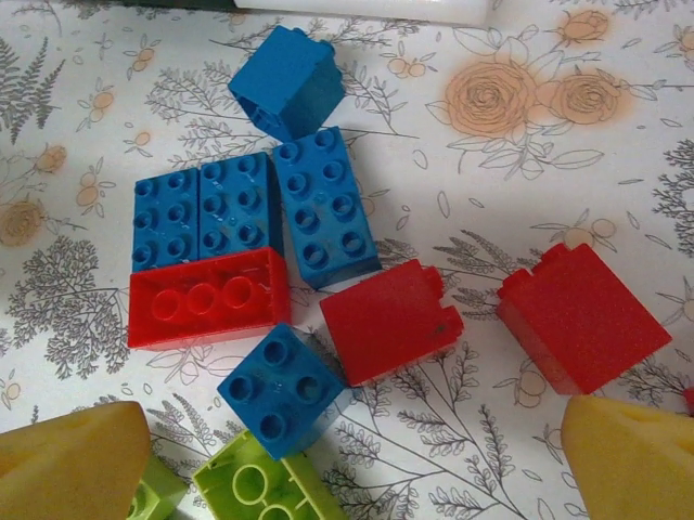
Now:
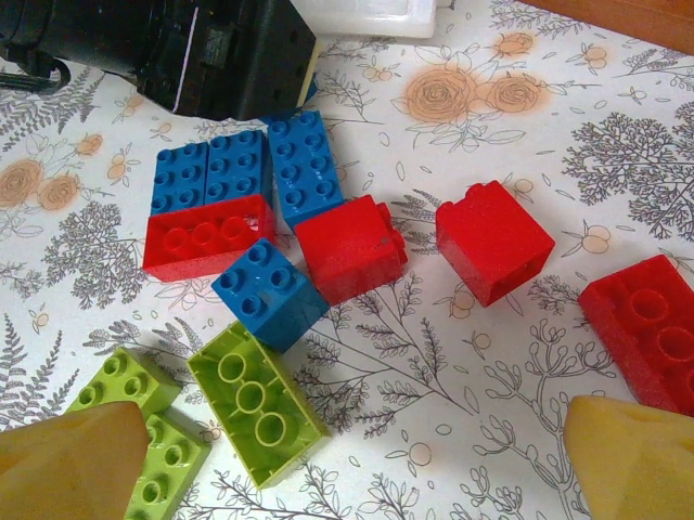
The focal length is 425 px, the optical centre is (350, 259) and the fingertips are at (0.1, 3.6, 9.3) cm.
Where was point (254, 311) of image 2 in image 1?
[277, 435]
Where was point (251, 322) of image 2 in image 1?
[274, 447]
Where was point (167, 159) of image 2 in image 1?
[148, 193]
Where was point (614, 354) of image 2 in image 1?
out of view
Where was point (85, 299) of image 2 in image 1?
[62, 366]
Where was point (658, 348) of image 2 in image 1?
out of view
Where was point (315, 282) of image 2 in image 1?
[348, 378]
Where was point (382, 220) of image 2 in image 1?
[433, 296]
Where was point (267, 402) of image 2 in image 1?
out of view
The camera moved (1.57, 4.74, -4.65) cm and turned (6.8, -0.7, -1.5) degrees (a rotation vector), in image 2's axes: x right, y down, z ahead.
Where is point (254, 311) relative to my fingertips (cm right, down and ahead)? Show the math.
Match in image 1: (277, 435)
Lens distortion: small
Corrected for the turn = (277, 435) rotated by (-6.8, 0.7, 1.5) degrees = (273, 495)
Parallax in y = 495 - 311 = 184 px
Pixels from centre = 495 - 259 = 236 px
Depth = (focal length × move down - pixels from centre × move ahead) / parallax = (425 × 4.74 - 236 × (-4.65)) / 184 = (2014.5 - (-1097.4)) / 184 = 3111.9 / 184 = 16.9 cm
Right of the camera = (x - centre x) × depth / focal length = (254 - 350) × 16.9 / 425 = -3.8 cm
Down from the camera = (y - centre y) × depth / focal length = (311 - 259) × 16.9 / 425 = 2.1 cm
From the fingertips = (right, down, depth) - fingertips = (-3.8, 2.1, 16.9) - (0.1, 3.6, 9.3) = (-3.9, -1.5, 7.6) cm
Would the fingertips close on that exact spot? no
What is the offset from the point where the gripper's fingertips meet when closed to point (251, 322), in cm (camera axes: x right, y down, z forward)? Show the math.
Match in image 1: (274, 447)
Lens distortion: small
Corrected for the turn = (274, 447) rotated by (-6.8, 0.7, 1.5) degrees = (269, 508)
Parallax in y = 508 - 322 = 186 px
Pixels from centre = 508 - 259 = 249 px
Depth = (focal length × move down - pixels from centre × move ahead) / parallax = (425 × 4.74 - 249 × (-4.65)) / 186 = (2014.5 - (-1157.85)) / 186 = 3172.35 / 186 = 17.1 cm
Right of the camera = (x - centre x) × depth / focal length = (251 - 350) × 17.1 / 425 = -4.0 cm
Down from the camera = (y - centre y) × depth / focal length = (322 - 259) × 17.1 / 425 = 2.5 cm
From the fingertips = (right, down, depth) - fingertips = (-4.0, 2.5, 17.1) - (0.1, 3.6, 9.3) = (-4.1, -1.1, 7.8) cm
Would the fingertips close on that exact spot? no
